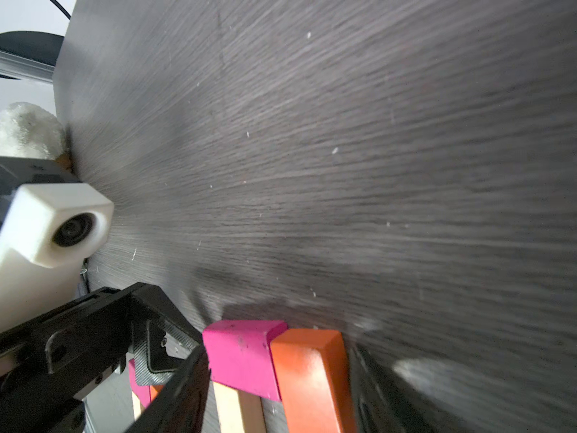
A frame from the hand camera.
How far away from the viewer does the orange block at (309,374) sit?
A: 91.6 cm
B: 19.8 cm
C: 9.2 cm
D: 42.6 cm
C: 9.2 cm

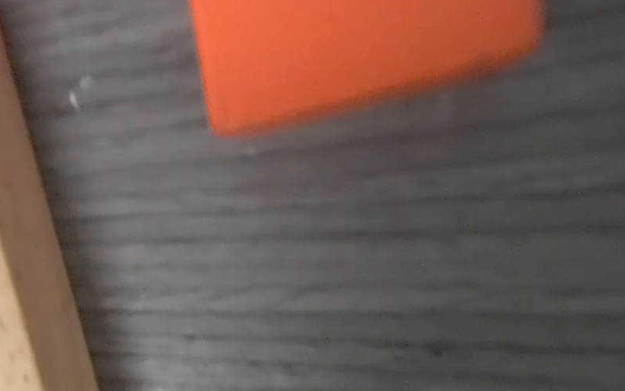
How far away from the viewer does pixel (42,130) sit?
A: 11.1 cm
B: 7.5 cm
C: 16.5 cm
B: 7.5 cm

